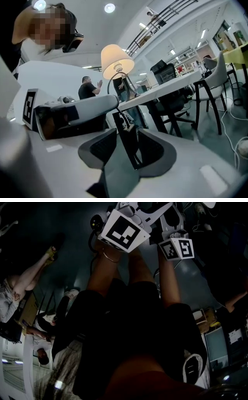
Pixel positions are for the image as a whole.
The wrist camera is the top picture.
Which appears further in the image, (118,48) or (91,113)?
(118,48)

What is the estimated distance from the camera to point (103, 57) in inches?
12.97

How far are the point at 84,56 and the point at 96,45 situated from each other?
134.6 cm

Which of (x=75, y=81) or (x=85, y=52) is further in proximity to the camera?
(x=85, y=52)

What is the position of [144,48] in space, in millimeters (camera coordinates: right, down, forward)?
(953, -2443, 2534)

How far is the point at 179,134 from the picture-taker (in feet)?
1.763

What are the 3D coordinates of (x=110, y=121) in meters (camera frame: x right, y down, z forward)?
(-0.355, 0.605, 1.635)

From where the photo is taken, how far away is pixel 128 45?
4357 millimetres

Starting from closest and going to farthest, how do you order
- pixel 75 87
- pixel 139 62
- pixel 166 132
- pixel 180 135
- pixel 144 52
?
pixel 166 132, pixel 180 135, pixel 75 87, pixel 144 52, pixel 139 62

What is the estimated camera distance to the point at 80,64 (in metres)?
4.773

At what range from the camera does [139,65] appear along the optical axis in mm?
3766

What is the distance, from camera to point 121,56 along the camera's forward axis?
291 mm

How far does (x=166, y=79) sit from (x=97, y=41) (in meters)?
5.477

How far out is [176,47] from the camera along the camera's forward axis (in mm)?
2449

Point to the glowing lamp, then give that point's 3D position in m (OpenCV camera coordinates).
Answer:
[116, 60], at (-0.037, -0.185, 0.280)

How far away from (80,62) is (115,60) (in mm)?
6562

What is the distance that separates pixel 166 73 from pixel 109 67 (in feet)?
3.405

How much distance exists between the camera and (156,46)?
2.231 m

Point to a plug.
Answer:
(245, 148)
